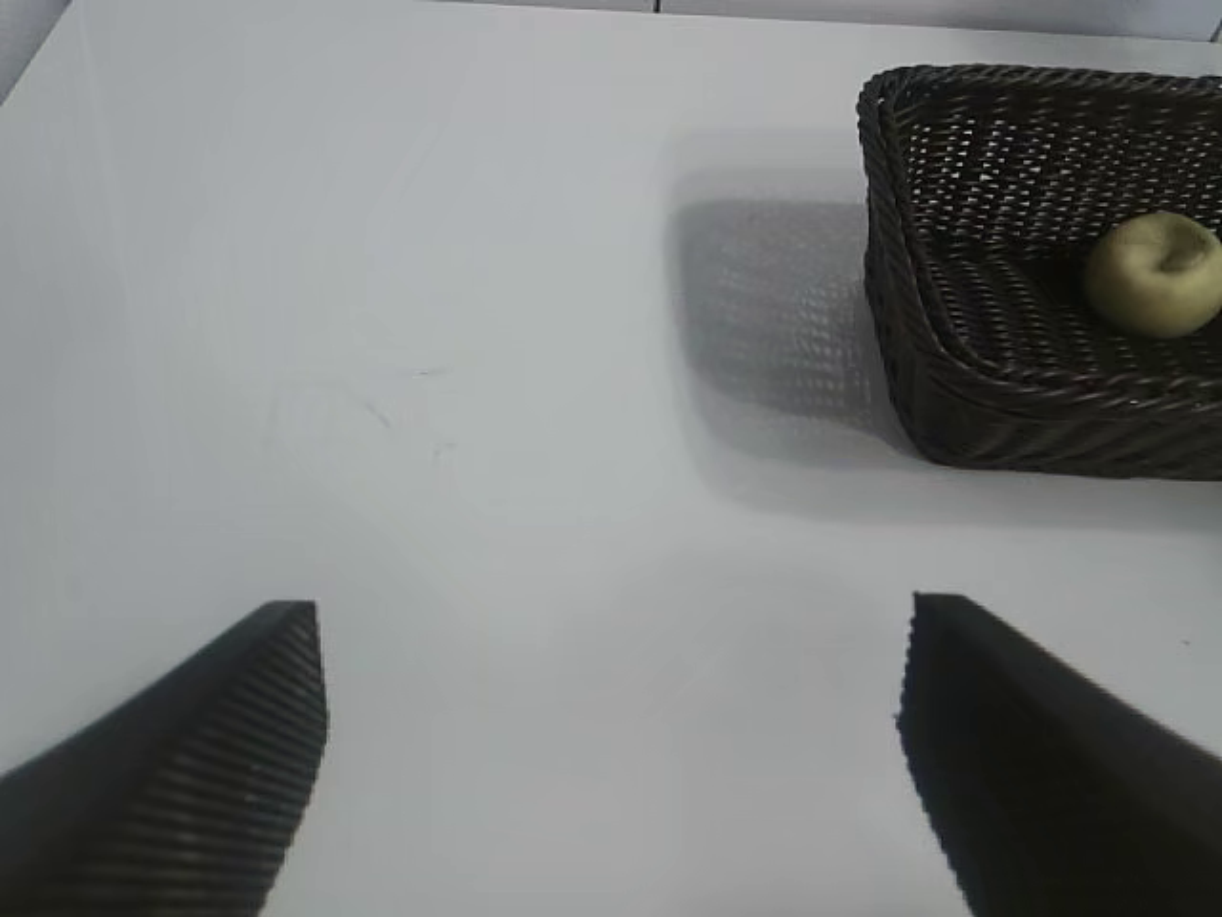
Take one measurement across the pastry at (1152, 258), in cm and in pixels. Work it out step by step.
Real size ≈ 5.9 cm
Edge pixels: (1152, 214), (1152, 337)
Apparent size = 337 - 214 = 123 px
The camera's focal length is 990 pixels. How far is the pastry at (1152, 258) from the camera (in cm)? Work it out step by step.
Distance from the camera = focal length * real size / apparent size = 990 * 5.9 / 123 = 47.5 cm
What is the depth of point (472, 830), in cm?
31.6
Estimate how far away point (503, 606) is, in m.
0.363
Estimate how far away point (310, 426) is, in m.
0.407
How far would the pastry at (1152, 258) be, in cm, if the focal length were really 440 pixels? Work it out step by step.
Distance from the camera = focal length * real size / apparent size = 440 * 5.9 / 123 = 21.1 cm
